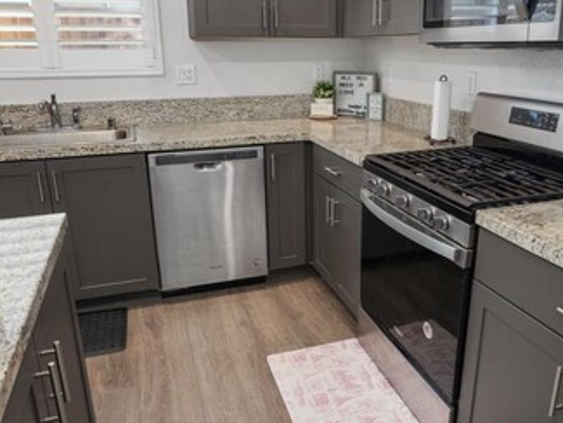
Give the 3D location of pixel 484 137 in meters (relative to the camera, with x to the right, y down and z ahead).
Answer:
(0.90, -0.33, 2.20)

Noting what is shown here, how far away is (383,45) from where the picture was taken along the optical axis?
3179 mm

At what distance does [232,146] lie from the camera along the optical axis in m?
2.72

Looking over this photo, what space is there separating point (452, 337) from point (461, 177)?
0.55 meters

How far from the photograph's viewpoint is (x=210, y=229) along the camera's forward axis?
9.34 ft

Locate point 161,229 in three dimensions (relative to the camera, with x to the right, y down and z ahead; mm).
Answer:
(-616, 94, 2786)

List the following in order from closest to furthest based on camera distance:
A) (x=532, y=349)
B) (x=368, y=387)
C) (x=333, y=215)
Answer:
(x=532, y=349) → (x=368, y=387) → (x=333, y=215)

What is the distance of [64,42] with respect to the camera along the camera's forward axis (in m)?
2.96

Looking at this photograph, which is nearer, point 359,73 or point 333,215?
point 333,215

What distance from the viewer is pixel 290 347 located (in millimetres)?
2452

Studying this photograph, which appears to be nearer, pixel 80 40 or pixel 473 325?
pixel 473 325

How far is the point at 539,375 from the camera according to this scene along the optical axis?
131 cm

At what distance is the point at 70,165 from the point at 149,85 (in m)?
0.81

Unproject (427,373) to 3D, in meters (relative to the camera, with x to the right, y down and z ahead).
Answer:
(0.53, 0.58, 1.83)

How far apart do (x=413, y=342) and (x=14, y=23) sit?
260cm

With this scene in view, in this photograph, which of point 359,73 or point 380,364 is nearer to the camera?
point 380,364

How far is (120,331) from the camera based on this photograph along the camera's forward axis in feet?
8.73

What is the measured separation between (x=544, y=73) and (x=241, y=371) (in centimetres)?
177

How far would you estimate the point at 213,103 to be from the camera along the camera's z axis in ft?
10.6

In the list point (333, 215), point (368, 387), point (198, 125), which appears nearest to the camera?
point (368, 387)

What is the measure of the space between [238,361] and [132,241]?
0.87 meters

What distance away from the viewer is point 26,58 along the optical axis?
2.93 m

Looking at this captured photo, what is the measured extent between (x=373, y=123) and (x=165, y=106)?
1251 millimetres
